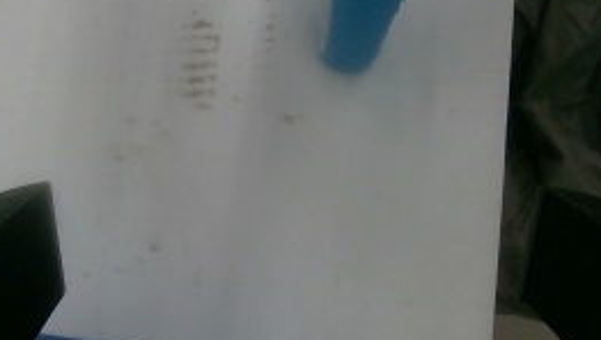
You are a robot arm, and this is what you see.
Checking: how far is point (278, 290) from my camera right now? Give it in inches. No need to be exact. approximately 15 in
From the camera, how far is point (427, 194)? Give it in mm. approximately 388 mm
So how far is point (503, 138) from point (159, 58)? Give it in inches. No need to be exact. approximately 11 in
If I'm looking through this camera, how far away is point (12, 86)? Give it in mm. approximately 386 mm
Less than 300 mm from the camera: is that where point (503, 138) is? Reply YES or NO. NO
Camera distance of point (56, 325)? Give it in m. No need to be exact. approximately 0.37 m
